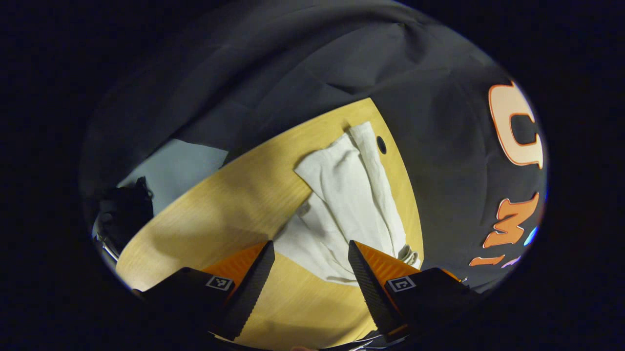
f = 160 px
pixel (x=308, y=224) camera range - 173 millimeters
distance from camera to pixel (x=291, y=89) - 338 millimeters
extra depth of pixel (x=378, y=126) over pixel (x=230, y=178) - 275 millimeters
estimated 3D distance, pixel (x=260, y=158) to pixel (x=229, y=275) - 127 millimeters
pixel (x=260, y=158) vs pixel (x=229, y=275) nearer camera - pixel (x=229, y=275)
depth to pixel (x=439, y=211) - 511 millimeters
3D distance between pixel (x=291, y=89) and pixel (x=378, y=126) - 268 millimeters
